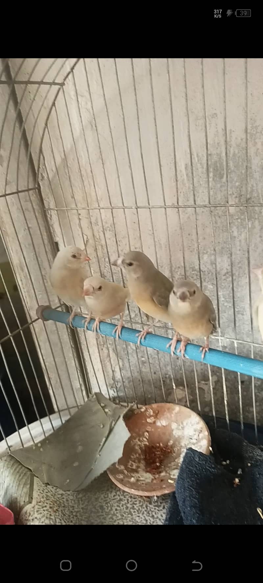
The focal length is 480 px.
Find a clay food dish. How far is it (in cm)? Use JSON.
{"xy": [157, 448], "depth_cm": 56.2}
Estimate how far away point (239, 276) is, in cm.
52.2
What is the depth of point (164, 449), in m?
0.559
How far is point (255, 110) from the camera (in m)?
0.446
